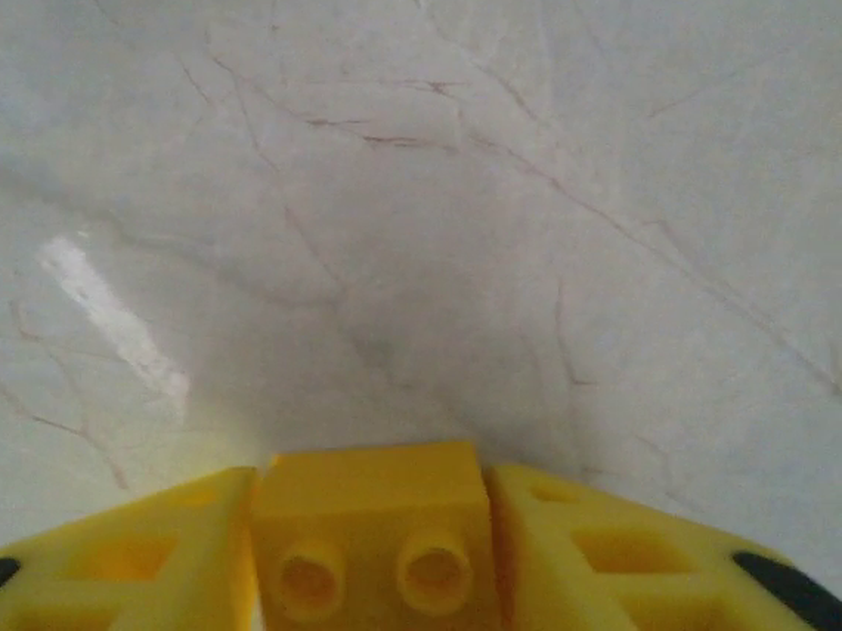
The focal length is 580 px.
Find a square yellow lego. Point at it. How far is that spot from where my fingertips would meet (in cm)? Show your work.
Where the fingertips would meet: pixel (371, 497), depth ≈ 9.3 cm
Square yellow lego: pixel (371, 538), depth ≈ 7.5 cm
Forward = object depth - fingertip depth = 7.5 - 9.3 = -1.8 cm
Right of the fingertips ≈ 0.0 cm
Down from the fingertips ≈ -0.1 cm
Straight-line distance = √(forward² + right² + down²) = √((-1.8)² + 0.0² + (-0.1)²) = 1.8 cm
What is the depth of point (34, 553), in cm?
6.5
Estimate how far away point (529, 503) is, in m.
0.08
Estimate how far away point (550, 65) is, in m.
0.08
